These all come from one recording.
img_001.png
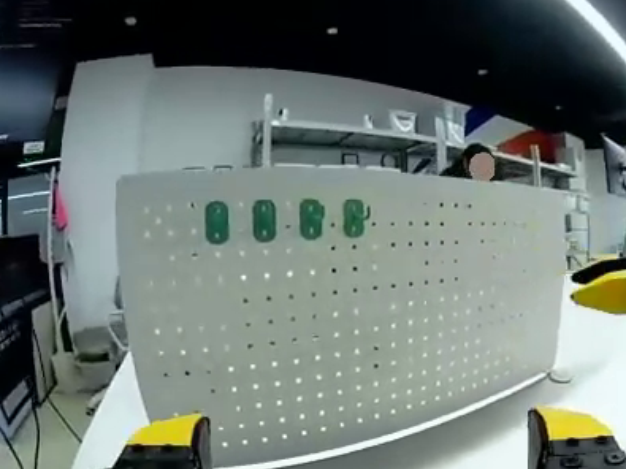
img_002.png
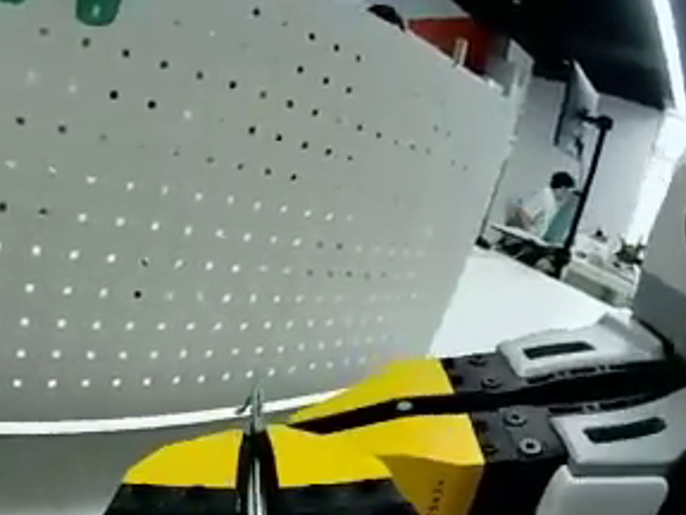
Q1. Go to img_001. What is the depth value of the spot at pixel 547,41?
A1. ~2.19 meters

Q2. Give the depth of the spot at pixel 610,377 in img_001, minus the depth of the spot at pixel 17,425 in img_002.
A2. 0.11 meters

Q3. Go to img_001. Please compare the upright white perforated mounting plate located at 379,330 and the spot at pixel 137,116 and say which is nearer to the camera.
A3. the upright white perforated mounting plate located at 379,330

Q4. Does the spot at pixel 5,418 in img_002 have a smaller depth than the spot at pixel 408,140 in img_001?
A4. yes

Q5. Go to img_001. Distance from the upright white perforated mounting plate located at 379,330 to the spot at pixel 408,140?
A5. ~2.64 meters

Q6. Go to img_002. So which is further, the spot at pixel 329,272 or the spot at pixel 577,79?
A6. the spot at pixel 577,79

